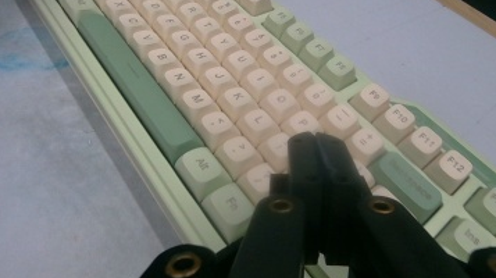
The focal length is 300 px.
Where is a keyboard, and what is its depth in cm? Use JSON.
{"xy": [211, 77], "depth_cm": 16.7}
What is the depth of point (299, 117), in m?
0.161
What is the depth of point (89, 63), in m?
0.169
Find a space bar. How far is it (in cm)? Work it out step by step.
Location: (167, 125)
Endpoints: (122, 94), (150, 74)
Size in the image = √((150 - 122)² + (94 - 74)²) = 34 px
Real size ≈ 1.8 cm
Distance from the camera = focal length · real size / size in the image = 300 · 1.8 / 34 = 15.9 cm
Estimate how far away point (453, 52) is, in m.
0.299
